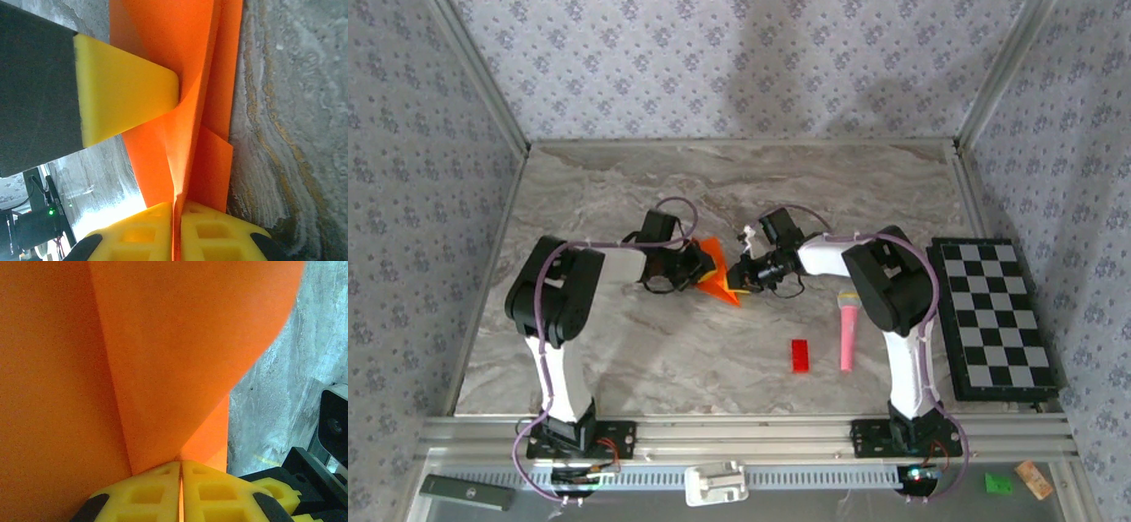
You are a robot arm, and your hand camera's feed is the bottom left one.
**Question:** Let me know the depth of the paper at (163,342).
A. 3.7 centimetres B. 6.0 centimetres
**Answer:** B. 6.0 centimetres

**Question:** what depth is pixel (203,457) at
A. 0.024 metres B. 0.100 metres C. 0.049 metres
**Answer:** B. 0.100 metres

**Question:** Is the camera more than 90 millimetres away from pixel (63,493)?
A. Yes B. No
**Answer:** B. No

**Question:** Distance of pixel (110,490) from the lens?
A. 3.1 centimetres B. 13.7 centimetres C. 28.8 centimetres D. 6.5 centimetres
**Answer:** D. 6.5 centimetres

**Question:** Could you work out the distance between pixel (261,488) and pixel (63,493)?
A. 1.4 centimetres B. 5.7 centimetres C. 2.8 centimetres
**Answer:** B. 5.7 centimetres

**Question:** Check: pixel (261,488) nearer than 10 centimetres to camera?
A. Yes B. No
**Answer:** A. Yes

